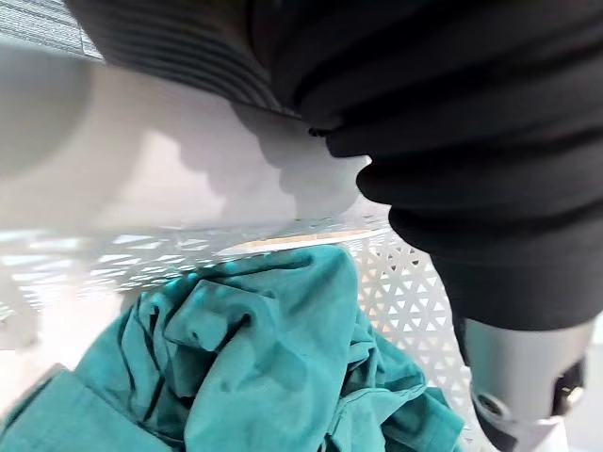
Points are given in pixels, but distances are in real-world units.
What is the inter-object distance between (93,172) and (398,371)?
0.22m

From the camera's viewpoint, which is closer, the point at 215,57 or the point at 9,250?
the point at 9,250

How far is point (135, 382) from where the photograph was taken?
15.1 centimetres

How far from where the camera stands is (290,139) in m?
0.08

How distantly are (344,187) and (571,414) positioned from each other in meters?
0.24

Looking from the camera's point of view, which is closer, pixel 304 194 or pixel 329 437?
pixel 304 194

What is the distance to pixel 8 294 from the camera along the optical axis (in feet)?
0.38

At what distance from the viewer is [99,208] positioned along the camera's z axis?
6.0 cm

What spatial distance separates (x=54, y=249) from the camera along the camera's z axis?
2.71 inches

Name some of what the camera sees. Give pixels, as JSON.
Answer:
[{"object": "teal garment", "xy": [253, 358]}]

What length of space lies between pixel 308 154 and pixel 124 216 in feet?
0.16

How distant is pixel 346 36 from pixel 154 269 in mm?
119

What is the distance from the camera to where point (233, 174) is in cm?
7.3

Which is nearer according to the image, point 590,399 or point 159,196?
point 159,196

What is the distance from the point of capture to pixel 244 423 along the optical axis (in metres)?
0.14

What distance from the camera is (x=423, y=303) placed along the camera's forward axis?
22.0 centimetres

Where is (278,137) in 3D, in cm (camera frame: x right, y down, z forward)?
(-0.8, -2.6, 7.6)

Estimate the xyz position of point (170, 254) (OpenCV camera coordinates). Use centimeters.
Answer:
(-5.4, 0.7, 11.0)
